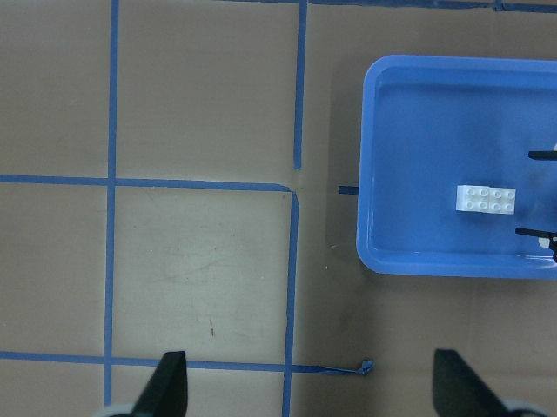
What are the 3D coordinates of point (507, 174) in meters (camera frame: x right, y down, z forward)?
(0.293, -0.047, 0.520)

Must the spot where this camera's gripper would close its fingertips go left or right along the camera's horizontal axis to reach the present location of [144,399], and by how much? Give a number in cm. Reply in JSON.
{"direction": "left", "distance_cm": 5.1}

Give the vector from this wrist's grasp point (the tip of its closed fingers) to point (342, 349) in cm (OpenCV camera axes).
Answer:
(6.9, 12.8, 37.5)

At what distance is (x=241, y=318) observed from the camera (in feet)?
1.757

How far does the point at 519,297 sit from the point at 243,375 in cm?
37.8

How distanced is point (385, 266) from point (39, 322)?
18.20 inches

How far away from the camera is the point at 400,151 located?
520mm

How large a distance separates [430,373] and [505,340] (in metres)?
0.107

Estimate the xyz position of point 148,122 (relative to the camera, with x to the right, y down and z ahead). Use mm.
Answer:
(-172, -114, 524)

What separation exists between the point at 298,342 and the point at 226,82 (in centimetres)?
35.5

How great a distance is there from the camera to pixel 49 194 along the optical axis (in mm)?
531

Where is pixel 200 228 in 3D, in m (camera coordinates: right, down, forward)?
(-0.105, 0.025, 0.530)

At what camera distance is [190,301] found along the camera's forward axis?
0.535m

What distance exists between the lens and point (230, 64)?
20.42 inches

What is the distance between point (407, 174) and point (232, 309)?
290 mm

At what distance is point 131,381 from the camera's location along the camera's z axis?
21.35 inches

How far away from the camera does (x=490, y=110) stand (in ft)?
1.691

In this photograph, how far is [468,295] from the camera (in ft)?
1.737

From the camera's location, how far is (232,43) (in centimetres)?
51.7

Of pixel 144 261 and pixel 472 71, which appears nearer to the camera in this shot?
pixel 472 71

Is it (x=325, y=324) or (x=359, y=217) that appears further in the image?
(x=325, y=324)

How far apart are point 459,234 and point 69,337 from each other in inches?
21.08

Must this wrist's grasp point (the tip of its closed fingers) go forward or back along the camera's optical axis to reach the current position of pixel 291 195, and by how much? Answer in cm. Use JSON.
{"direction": "forward", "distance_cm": 36.6}

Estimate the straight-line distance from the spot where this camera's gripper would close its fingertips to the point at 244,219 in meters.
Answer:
0.376

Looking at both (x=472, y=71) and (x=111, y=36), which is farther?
(x=111, y=36)
